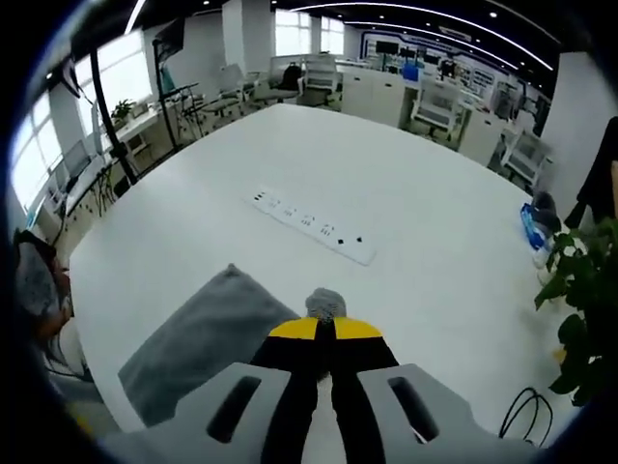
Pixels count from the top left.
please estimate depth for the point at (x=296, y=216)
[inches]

About 15.2 in from the camera.

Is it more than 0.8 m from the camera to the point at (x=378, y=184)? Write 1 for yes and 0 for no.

0

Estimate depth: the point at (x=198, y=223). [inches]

The depth is 14.5 in.

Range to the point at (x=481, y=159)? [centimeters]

Somewhere near 173.9 cm.

